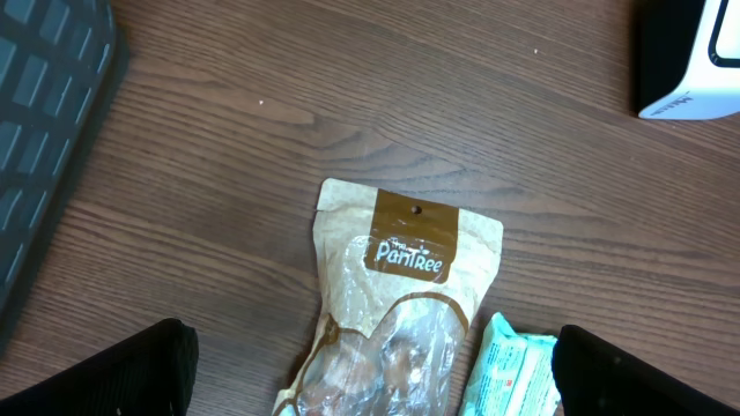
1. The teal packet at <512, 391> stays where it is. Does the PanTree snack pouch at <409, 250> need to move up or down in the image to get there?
down
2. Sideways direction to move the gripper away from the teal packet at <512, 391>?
left
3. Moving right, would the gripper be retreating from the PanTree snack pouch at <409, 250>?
no
